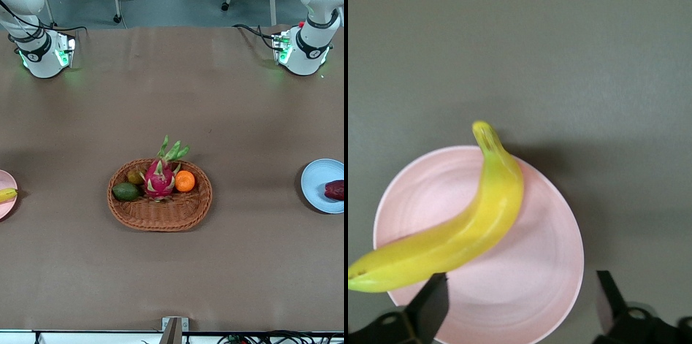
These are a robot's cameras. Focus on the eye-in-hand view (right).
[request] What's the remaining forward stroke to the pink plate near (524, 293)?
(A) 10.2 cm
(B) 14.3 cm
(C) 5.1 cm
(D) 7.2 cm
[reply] A
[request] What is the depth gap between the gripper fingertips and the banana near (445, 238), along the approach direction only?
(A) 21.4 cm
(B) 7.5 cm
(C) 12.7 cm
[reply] B
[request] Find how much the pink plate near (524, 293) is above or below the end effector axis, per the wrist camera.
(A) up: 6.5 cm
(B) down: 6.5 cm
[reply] B
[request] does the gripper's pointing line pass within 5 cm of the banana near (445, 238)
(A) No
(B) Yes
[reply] A
